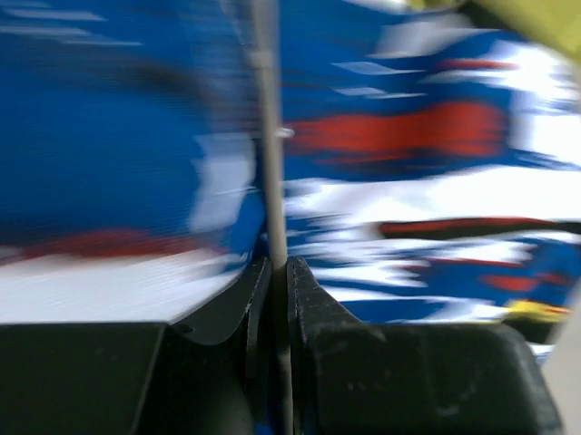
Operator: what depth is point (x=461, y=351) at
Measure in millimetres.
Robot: The depth is 32 mm.
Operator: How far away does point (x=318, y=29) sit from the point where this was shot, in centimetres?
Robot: Its depth is about 17.3 cm.
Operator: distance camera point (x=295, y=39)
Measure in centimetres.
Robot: I'd estimate 16.9 cm.
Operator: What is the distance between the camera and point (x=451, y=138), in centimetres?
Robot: Depth: 18.6 cm.
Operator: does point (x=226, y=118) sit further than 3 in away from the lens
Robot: yes
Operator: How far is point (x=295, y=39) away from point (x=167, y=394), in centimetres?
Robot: Straight line: 17.1 cm.
